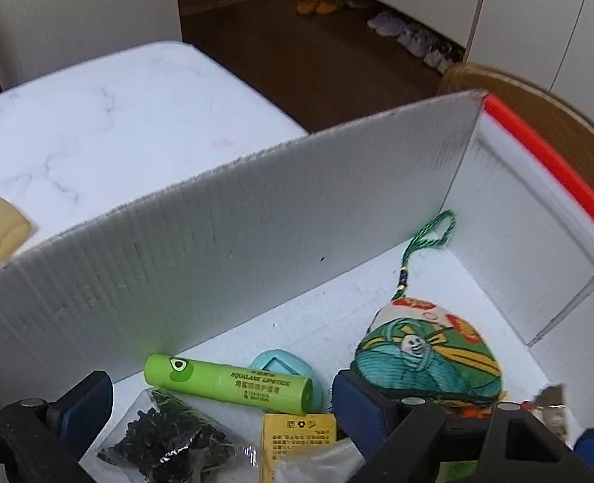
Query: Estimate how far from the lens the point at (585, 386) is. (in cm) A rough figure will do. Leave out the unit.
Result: 20
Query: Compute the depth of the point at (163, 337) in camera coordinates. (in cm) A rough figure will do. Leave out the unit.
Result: 20
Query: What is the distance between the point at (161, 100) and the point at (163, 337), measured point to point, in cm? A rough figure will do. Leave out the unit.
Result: 23
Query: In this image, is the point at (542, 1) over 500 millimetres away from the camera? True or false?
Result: True
